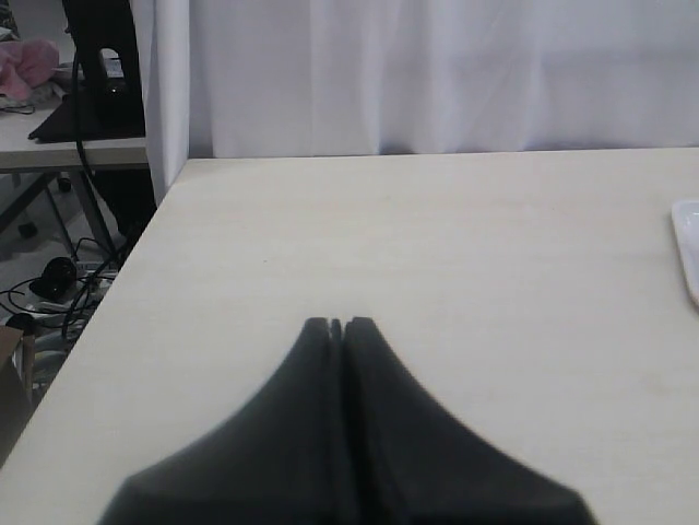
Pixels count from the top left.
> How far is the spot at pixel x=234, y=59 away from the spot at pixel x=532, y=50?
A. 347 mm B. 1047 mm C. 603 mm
A
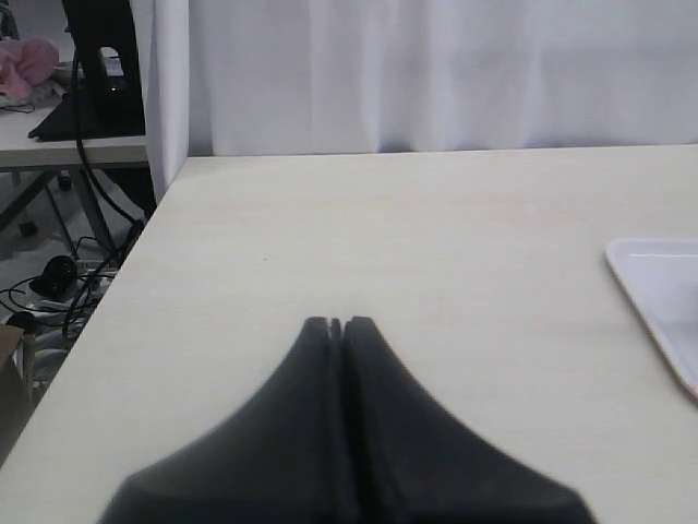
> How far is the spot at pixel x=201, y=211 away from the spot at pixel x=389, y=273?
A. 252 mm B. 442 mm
A
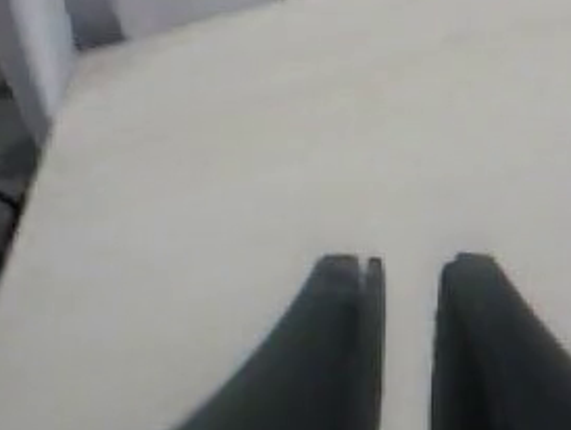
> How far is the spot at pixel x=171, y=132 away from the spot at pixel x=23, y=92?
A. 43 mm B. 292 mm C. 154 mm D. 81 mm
C
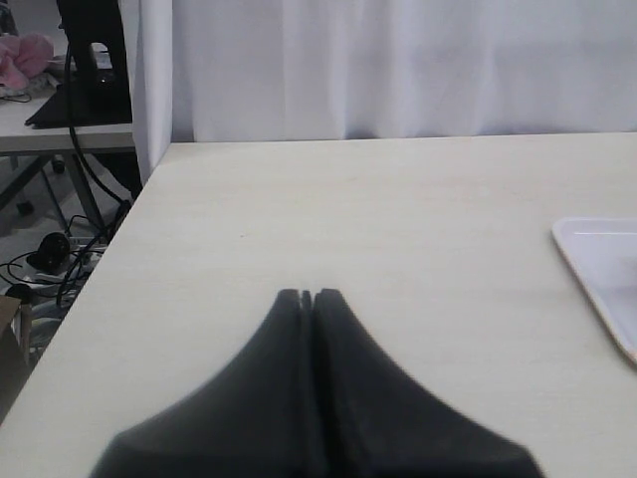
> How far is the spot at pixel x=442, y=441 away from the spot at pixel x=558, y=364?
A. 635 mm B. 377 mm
B
